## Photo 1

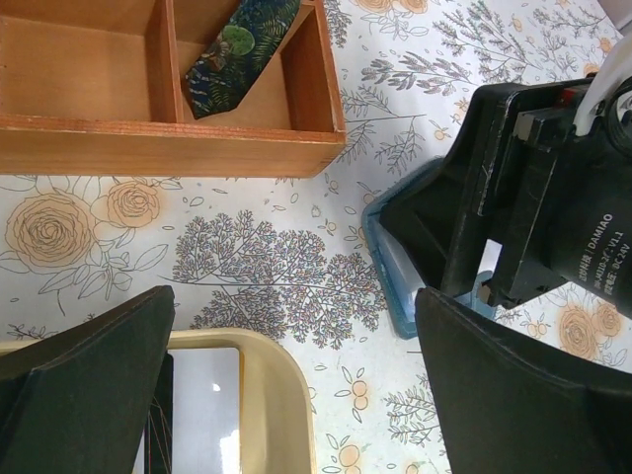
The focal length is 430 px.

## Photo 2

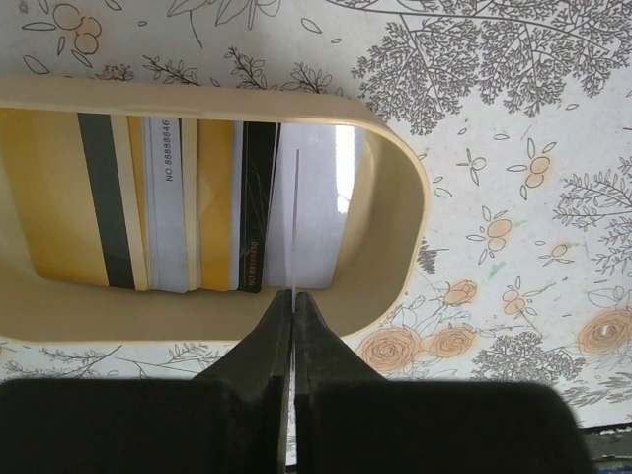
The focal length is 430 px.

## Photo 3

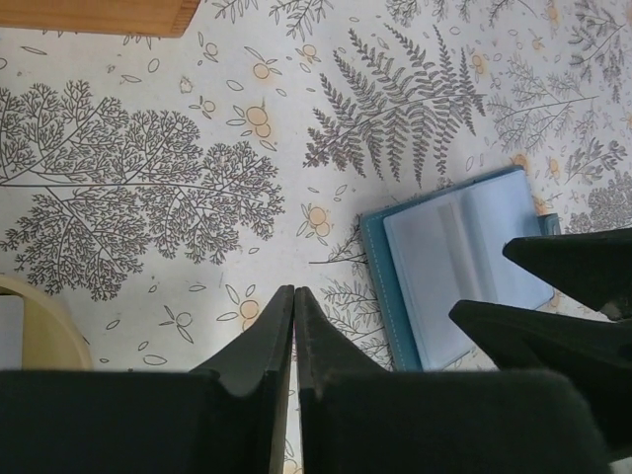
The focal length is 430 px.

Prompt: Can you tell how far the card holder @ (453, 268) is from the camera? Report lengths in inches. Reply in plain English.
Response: Roughly 10.3 in from the viewpoint.

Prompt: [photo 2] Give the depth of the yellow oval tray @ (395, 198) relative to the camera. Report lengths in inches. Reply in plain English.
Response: The camera is 7.0 in from the yellow oval tray @ (395, 198).

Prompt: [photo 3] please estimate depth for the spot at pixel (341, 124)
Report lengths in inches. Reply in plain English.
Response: Approximately 9.4 in.

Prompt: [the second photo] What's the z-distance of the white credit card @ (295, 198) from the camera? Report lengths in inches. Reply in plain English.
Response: Maybe 7.3 in.

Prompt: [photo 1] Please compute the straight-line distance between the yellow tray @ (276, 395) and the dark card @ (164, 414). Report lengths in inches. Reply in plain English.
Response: ~2.1 in

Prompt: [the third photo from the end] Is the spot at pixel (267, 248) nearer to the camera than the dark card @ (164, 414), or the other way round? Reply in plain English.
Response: Going with the dark card @ (164, 414).

